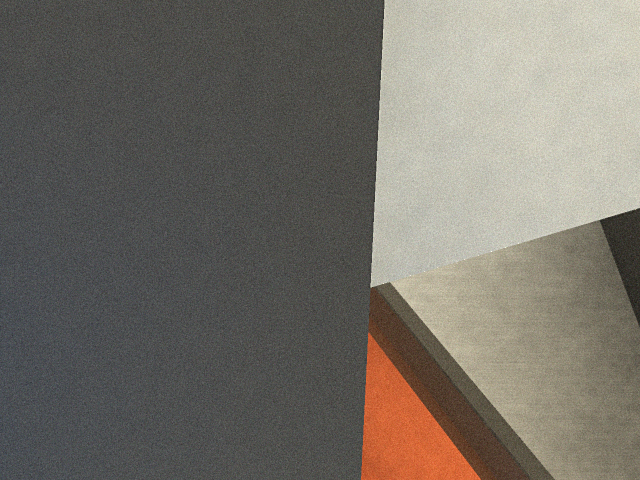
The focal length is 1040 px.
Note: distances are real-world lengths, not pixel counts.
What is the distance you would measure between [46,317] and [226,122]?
7.4cm

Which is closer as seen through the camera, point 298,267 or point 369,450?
point 298,267

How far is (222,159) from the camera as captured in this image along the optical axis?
0.933 feet

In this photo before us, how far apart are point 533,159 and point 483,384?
0.469 metres

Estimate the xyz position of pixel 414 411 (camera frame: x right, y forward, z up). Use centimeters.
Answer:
(5.7, 63.1, -10.4)

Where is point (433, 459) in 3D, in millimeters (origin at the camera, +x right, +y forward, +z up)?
(68, 623, -131)

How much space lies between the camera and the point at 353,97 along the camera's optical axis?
0.292 m

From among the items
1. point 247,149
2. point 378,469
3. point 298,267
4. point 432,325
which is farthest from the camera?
point 432,325

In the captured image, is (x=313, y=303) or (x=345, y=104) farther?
(x=313, y=303)

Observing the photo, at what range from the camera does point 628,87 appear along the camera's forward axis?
0.375m

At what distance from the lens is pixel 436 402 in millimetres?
617

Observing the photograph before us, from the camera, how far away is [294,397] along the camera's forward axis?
351 millimetres

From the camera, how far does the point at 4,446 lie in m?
0.307

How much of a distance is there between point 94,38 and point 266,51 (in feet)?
0.151

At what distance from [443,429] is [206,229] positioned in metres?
0.341

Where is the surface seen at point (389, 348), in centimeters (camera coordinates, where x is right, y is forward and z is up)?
(4.4, 65.5, -6.8)

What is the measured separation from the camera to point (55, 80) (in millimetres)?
250

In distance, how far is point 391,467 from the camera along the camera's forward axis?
0.690 m

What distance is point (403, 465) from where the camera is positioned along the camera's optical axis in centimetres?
66.9

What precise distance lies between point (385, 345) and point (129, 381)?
1.172ft

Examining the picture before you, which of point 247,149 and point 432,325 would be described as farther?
point 432,325

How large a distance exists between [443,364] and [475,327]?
0.276m

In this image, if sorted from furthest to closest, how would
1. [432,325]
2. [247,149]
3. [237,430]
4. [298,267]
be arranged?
[432,325]
[237,430]
[298,267]
[247,149]
